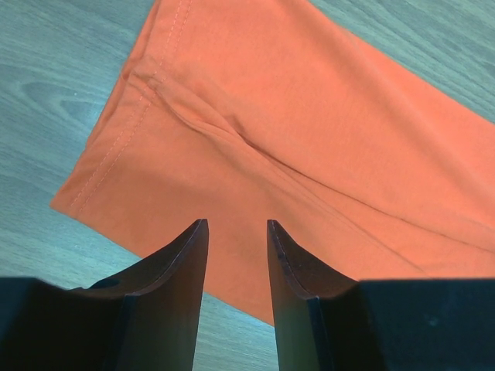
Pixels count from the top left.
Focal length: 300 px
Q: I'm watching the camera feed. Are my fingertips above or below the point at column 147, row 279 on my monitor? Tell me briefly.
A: The fingertips appear above the point at column 147, row 279 in the camera image.
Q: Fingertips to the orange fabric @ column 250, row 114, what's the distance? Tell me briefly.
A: 9.8cm, roughly.
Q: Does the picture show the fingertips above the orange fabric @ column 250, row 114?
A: No.
